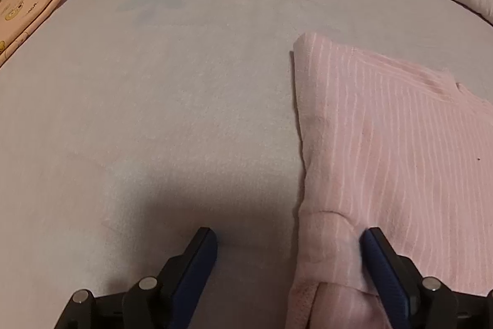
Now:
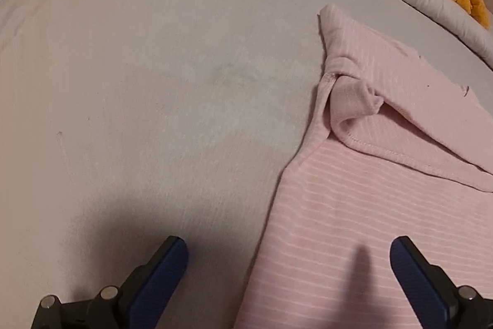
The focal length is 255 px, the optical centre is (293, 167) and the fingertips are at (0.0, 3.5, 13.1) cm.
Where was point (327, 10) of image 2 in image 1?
[304, 45]
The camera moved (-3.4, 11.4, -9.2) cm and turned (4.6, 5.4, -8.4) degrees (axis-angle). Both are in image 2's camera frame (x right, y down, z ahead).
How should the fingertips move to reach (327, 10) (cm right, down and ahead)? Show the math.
Same point in image 1: (304, 45)
Lens distortion: too large to triangulate
Depth by eye: about 25.7 cm
Right of the camera: about 4.0 cm
Down from the camera: about -18.4 cm
Offset = (right, down, depth) - fingertips = (4.0, -18.4, 25.7) - (0.0, 3.5, 13.1) = (4.0, -21.9, 12.6) cm
Would the fingertips close on that exact spot? no
